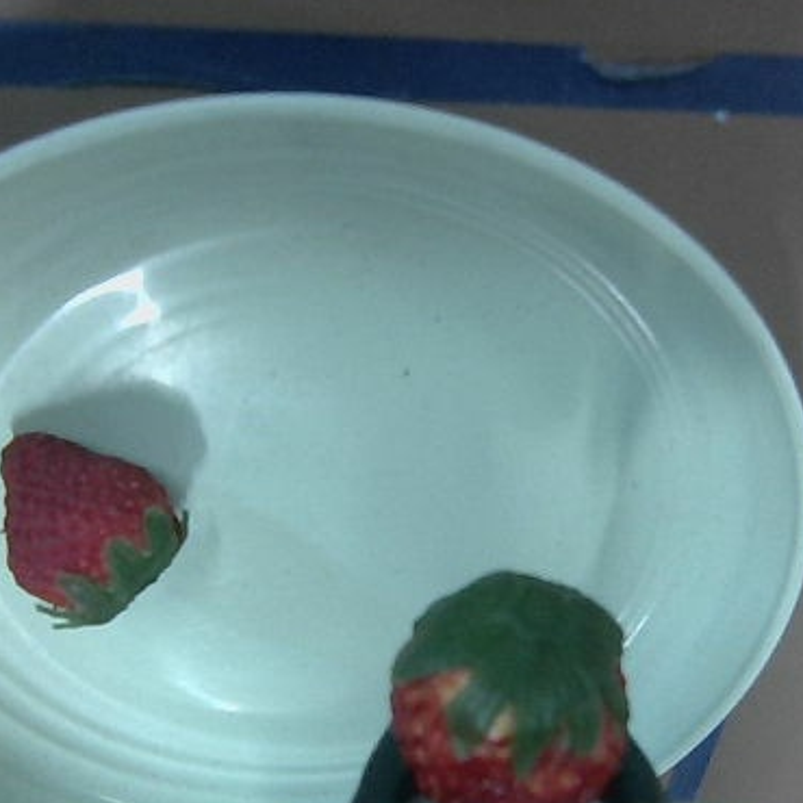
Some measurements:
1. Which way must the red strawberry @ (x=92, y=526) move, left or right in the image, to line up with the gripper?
Right
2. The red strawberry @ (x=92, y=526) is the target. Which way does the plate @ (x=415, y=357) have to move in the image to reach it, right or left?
Left
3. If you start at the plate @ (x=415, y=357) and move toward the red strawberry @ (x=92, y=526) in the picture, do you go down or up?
Down
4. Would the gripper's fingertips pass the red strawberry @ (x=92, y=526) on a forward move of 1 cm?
No
